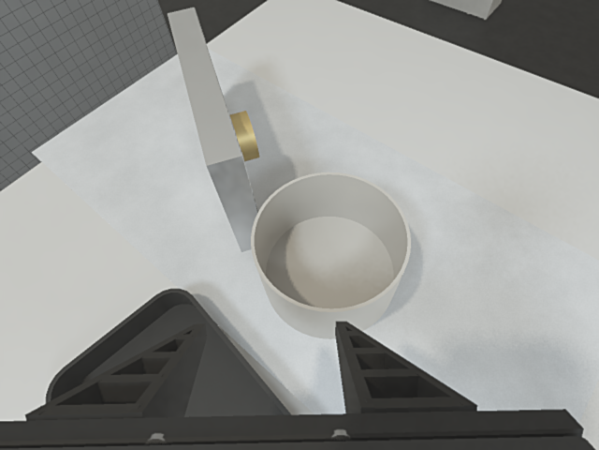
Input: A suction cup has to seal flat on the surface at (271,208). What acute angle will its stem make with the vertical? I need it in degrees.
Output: Approx. 90°
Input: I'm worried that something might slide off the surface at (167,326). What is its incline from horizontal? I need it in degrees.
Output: Approx. 0°
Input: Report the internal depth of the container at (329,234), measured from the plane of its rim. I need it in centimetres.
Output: Approx. 5.1 centimetres
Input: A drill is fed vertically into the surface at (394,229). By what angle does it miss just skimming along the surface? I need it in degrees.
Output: Approx. 0°
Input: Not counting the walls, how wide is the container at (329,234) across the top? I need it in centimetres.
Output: Approx. 9.2 centimetres
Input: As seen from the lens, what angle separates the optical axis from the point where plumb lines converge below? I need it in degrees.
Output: Approx. 31°
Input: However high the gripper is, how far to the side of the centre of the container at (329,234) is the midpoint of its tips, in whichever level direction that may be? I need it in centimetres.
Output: Approx. 8.1 centimetres
